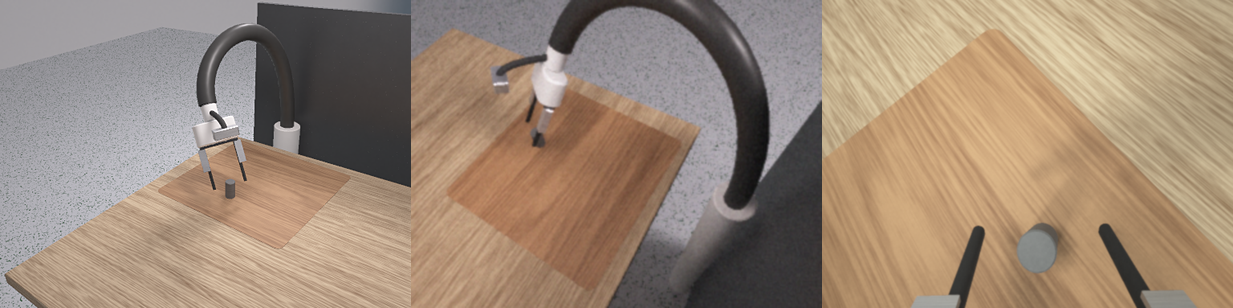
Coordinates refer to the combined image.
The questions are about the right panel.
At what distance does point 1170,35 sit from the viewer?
0.668ft

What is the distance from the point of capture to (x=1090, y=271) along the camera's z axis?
0.549 ft

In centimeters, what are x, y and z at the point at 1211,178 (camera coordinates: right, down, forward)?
(15.2, 2.1, 17.0)

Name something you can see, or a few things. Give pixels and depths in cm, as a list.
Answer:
- cylinder [1038,248]: 13.3 cm

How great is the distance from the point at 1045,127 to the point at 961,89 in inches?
4.06

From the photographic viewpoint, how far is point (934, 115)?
22.4 cm

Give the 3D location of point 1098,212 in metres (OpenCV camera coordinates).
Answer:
(0.061, 0.050, 0.176)

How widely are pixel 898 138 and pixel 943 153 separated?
5.8 cm

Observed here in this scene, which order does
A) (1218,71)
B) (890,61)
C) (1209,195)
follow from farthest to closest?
(890,61)
(1218,71)
(1209,195)

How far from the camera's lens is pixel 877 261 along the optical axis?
0.20 metres

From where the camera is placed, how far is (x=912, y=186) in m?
0.21

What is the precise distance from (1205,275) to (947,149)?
0.800 ft

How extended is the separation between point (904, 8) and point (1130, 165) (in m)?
0.33

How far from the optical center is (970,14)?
0.25 metres

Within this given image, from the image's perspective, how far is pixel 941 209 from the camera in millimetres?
199

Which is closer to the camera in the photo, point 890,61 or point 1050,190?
point 1050,190

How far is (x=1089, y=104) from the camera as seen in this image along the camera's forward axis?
7.89 inches
